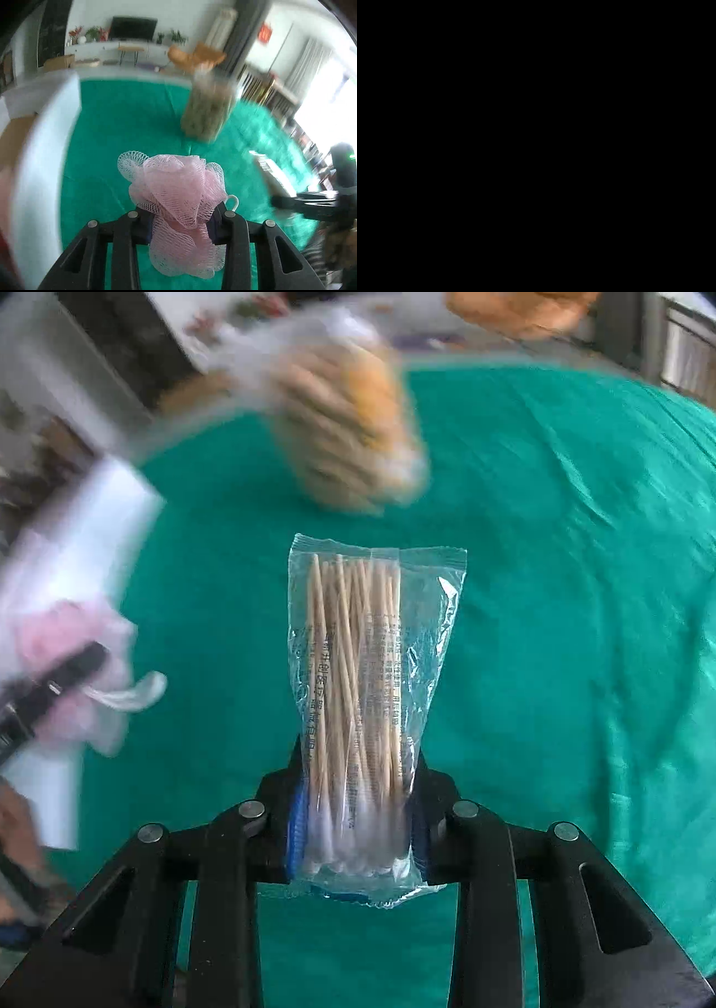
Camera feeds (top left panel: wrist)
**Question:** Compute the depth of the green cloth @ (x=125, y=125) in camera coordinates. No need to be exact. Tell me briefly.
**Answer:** Somewhere near 0.30 meters.

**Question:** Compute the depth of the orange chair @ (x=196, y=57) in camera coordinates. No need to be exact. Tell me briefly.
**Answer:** Somewhere near 1.77 meters.

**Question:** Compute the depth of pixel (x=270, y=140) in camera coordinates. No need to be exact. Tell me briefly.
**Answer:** Somewhere near 0.50 meters.

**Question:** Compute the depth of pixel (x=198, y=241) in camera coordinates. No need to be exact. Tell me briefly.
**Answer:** Somewhere near 0.08 meters.

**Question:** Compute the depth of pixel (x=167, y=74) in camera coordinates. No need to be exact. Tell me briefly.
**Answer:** Somewhere near 1.97 meters.

